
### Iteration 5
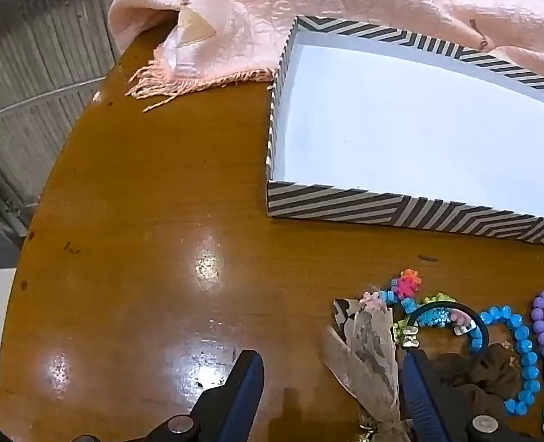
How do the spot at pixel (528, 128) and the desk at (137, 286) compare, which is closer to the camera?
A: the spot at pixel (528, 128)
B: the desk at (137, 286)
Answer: B

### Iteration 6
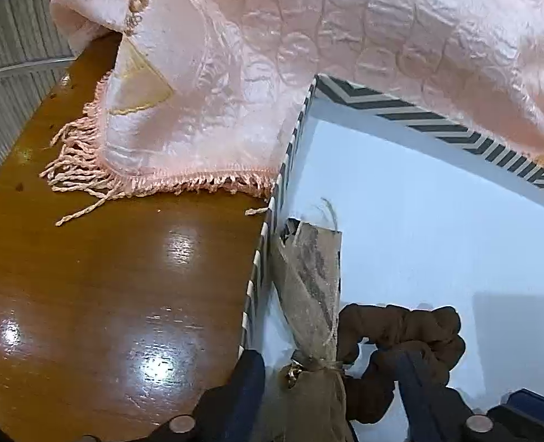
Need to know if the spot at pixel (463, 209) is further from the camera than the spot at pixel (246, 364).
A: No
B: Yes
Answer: B
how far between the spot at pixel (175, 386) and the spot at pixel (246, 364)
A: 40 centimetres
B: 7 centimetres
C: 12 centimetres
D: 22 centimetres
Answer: B
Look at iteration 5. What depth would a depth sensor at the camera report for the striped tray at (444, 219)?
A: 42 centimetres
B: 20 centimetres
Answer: B
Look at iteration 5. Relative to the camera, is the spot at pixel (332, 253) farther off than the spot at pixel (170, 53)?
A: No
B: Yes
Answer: A
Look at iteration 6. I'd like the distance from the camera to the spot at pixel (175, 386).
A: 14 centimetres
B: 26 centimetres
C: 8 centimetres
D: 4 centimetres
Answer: A
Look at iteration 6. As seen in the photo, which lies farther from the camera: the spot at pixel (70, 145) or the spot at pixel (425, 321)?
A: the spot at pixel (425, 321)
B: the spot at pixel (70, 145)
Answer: B
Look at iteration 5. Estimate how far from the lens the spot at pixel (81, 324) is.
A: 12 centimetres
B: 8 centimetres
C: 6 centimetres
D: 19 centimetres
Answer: D
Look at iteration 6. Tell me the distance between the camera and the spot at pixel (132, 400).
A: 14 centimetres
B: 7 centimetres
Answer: A
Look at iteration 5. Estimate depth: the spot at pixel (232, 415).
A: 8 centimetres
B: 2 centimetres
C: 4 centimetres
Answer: A
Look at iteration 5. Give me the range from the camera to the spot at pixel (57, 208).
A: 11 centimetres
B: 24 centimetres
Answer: B
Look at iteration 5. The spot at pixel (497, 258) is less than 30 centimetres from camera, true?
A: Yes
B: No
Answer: A
